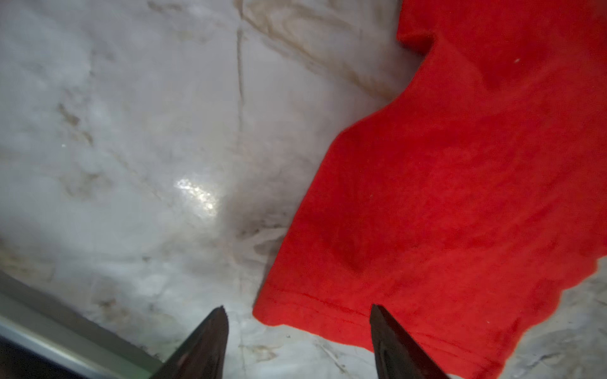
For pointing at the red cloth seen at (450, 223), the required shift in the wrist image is up.
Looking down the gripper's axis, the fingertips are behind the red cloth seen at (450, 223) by 34 millimeters.
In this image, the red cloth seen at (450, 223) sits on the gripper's right.
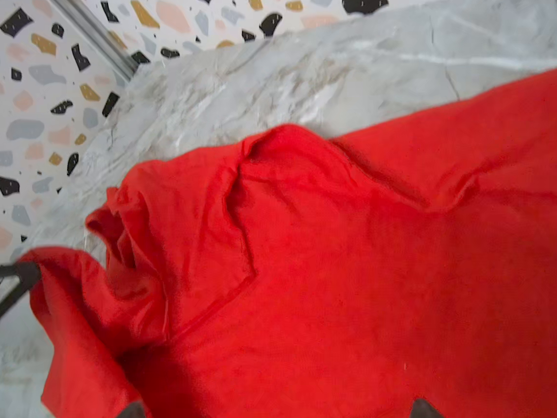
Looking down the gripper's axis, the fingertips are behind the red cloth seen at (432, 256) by 138 millimeters.
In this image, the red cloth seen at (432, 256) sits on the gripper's right.
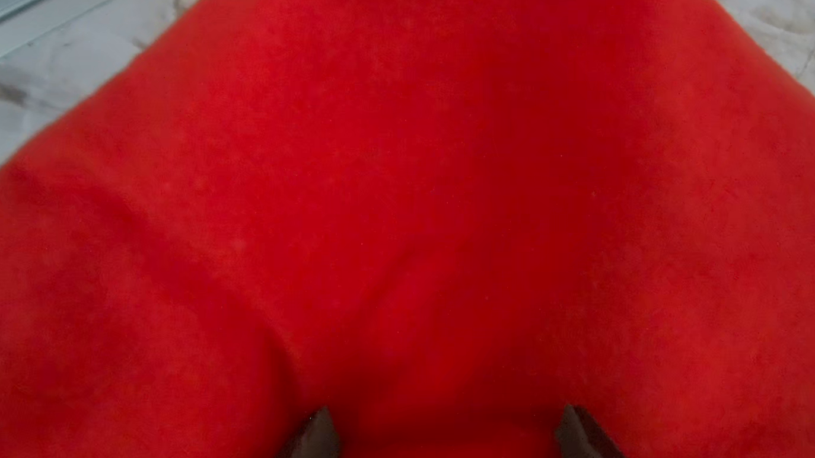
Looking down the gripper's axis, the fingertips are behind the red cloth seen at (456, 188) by 33 millimeters.
